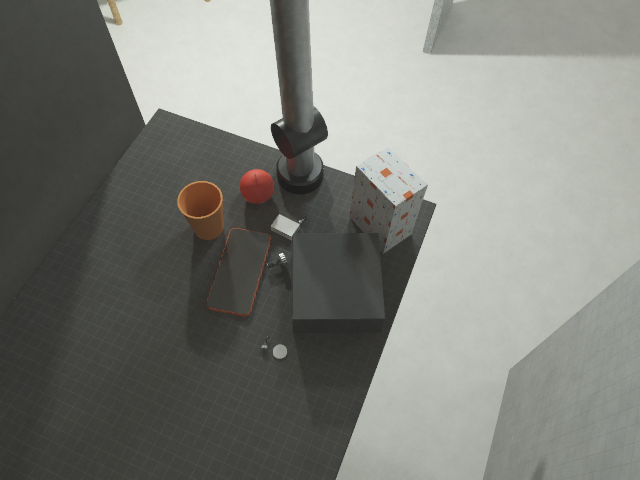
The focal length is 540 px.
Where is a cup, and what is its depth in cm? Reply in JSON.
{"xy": [201, 205], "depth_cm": 95.2}
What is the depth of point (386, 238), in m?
0.90
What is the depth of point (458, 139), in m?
1.94
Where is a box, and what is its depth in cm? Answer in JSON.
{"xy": [386, 198], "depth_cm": 82.5}
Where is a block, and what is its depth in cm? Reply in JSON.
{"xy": [285, 227], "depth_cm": 95.6}
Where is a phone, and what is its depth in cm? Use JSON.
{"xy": [239, 272], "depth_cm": 91.8}
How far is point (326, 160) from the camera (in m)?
1.88
